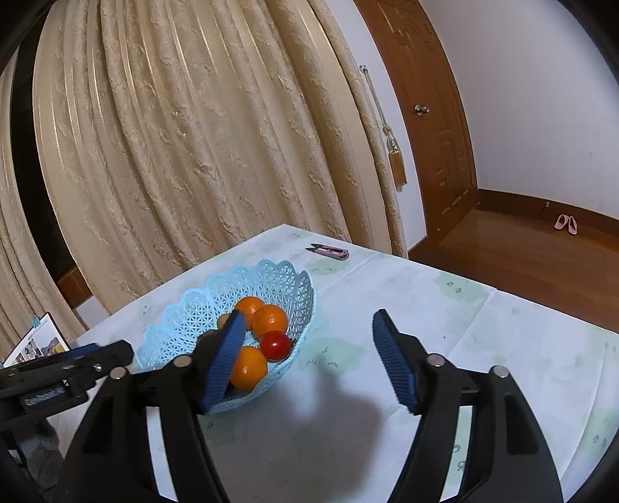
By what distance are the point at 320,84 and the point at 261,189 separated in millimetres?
449

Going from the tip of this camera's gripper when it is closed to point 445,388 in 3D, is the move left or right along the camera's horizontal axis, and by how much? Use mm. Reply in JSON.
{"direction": "right", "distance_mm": 42}

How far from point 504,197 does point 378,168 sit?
1.67m

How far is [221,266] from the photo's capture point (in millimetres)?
478

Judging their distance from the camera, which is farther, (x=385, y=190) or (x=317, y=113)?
(x=385, y=190)

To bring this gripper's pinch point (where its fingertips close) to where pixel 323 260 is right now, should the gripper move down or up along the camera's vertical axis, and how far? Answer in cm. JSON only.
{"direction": "up", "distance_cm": 2.6}

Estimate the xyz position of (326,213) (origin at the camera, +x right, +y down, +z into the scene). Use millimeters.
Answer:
(73, -151, 869)

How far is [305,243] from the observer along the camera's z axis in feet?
1.46

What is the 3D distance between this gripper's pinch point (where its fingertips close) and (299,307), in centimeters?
11.6

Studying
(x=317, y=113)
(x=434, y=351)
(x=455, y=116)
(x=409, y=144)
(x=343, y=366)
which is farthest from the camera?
(x=455, y=116)

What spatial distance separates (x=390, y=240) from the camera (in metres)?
1.01

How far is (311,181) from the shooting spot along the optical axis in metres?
0.82

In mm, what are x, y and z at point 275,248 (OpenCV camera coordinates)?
(-63, -12, 475)

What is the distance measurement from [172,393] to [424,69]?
1.94 meters

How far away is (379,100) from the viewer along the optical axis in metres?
1.01

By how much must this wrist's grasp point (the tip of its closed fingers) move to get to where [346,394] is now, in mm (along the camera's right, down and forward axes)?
(29, 73, 31)

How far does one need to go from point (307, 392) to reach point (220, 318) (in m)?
0.15

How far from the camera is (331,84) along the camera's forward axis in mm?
707

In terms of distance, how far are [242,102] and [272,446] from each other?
0.84 meters

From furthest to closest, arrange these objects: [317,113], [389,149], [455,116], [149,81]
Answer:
[455,116] → [389,149] → [317,113] → [149,81]

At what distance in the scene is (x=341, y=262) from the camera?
348mm

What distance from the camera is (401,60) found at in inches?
40.75

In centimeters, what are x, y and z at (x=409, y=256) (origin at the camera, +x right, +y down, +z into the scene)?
(64.1, 1.4, 138.9)

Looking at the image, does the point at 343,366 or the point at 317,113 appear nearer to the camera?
the point at 343,366

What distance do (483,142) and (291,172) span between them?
1906mm

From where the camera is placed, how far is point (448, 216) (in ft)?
5.11
